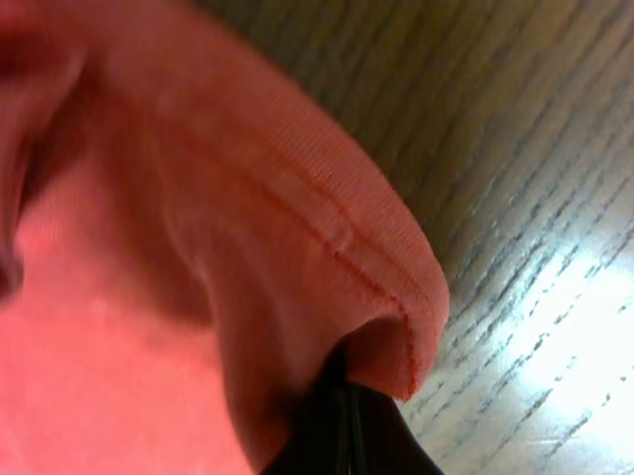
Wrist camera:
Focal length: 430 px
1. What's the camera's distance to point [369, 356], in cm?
It's roughly 9.0 cm from the lens.
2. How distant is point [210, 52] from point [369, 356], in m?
That's roughly 0.067 m.
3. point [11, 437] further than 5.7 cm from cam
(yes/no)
yes
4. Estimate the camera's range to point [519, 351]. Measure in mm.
About 87 mm.
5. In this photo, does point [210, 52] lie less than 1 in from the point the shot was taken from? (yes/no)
no
